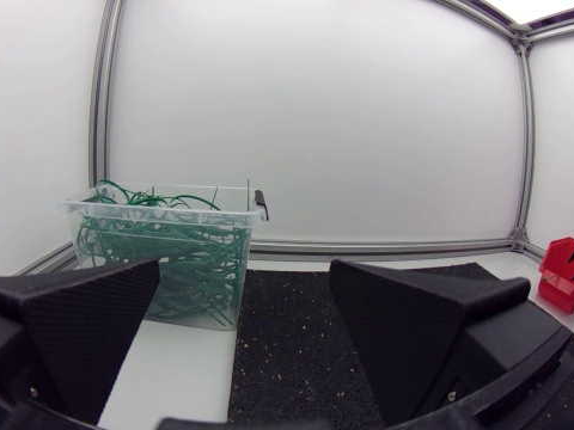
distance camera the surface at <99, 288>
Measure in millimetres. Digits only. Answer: 63
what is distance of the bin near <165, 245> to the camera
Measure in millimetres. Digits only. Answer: 298
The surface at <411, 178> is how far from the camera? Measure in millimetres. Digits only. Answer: 662
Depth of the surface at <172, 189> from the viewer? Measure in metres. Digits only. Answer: 0.437
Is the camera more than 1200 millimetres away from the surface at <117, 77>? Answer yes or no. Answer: No
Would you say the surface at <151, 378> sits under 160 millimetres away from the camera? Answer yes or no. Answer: No
